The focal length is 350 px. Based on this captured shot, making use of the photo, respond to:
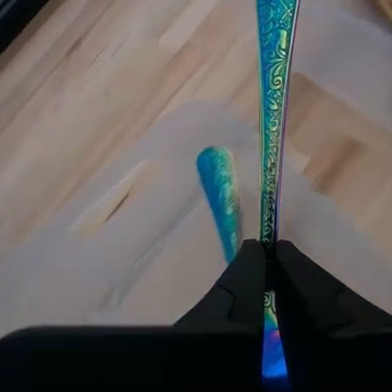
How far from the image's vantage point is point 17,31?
33.2 cm

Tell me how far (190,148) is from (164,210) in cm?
4.5

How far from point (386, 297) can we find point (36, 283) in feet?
0.71

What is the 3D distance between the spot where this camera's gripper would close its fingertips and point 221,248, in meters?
0.11

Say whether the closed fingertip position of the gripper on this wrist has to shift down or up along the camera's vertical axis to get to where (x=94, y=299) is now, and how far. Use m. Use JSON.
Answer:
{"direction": "down", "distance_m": 0.044}

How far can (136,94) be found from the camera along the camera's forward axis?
26.9cm

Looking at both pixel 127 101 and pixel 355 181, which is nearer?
pixel 355 181

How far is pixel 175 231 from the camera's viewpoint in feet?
0.74

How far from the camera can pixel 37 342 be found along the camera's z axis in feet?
0.12

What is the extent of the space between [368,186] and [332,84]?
74 mm

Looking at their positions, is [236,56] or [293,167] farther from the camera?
[236,56]

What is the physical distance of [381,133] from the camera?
20.2cm

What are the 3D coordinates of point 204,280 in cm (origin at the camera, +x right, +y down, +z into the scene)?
(0.5, 5.0, 20.9)

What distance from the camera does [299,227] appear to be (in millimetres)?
201

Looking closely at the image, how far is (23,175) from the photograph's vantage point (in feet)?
0.91

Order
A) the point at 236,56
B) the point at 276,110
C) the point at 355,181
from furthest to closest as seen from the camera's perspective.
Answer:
the point at 236,56, the point at 355,181, the point at 276,110

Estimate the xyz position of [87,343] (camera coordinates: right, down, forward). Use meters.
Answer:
(-0.010, 0.014, 0.035)

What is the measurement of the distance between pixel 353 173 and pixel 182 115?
0.12 m

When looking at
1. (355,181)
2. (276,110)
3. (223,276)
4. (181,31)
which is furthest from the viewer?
(181,31)

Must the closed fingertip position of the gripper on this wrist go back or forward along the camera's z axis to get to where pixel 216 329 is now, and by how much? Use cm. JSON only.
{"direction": "back", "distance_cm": 7.2}

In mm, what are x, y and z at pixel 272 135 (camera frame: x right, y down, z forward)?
(23, -18, 103)

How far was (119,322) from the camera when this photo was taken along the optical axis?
0.22 metres

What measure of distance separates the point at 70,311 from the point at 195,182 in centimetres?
11.2

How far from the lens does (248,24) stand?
0.848 feet

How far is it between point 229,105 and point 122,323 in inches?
6.14

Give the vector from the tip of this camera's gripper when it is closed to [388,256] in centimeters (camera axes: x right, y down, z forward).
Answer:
(8.1, 1.3, 7.3)

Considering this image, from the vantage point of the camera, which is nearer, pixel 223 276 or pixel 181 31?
pixel 223 276
